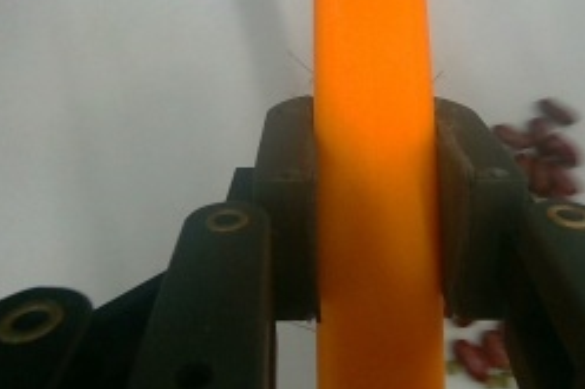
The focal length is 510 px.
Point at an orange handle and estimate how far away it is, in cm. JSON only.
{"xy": [380, 385], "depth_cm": 7.3}
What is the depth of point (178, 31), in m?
0.21
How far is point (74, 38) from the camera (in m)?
0.21
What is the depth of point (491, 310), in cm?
7.6
